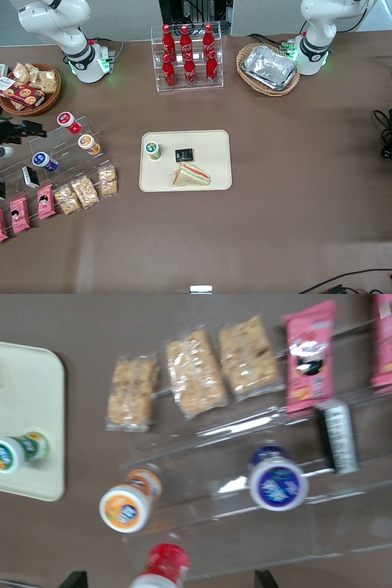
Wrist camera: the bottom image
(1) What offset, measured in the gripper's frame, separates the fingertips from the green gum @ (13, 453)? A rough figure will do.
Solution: Roughly 26 centimetres left, 5 centimetres up and 29 centimetres forward.
